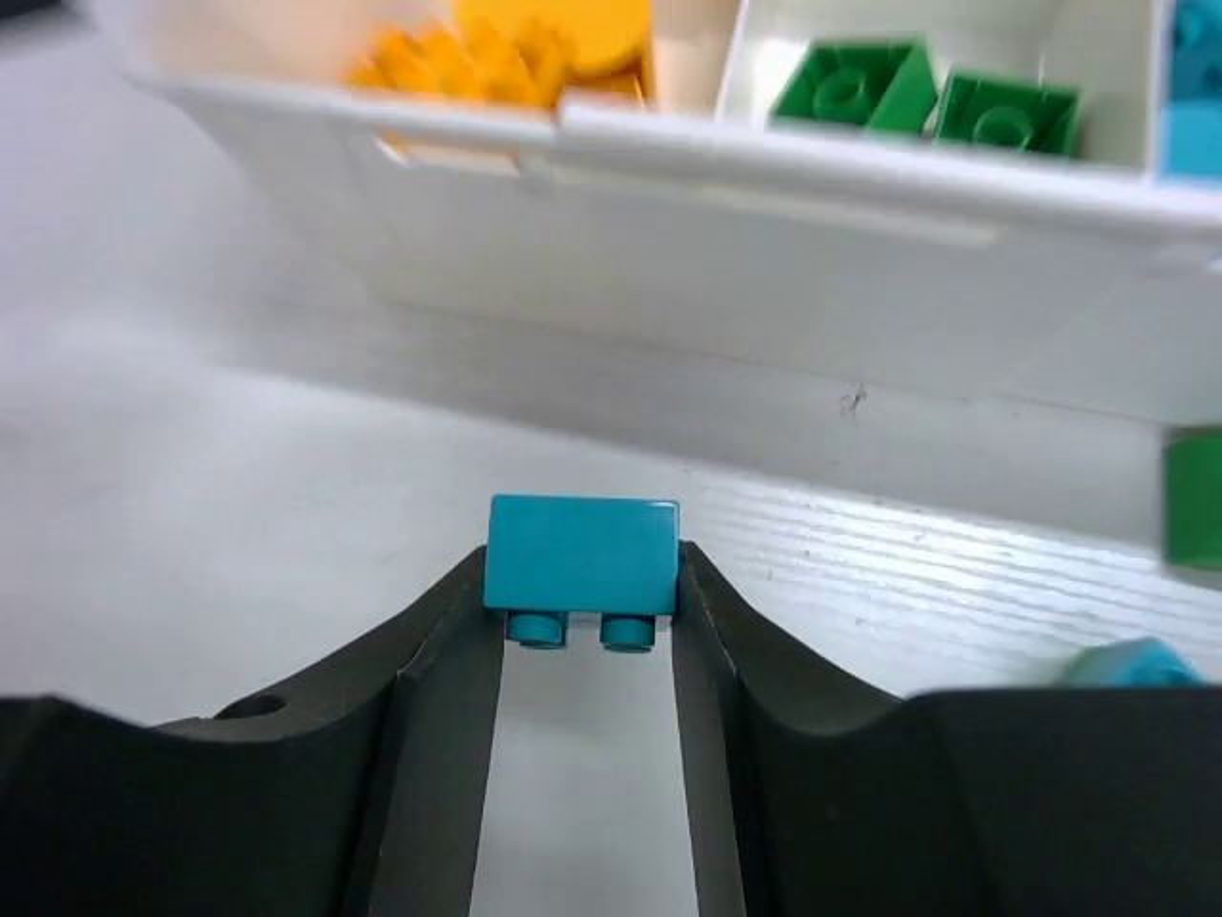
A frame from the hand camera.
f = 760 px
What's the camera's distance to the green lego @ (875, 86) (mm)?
195 mm
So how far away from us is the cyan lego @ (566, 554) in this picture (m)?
0.123 m
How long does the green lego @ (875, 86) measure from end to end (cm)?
3.5 cm
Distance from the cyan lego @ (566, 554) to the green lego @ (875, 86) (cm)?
15.4 cm
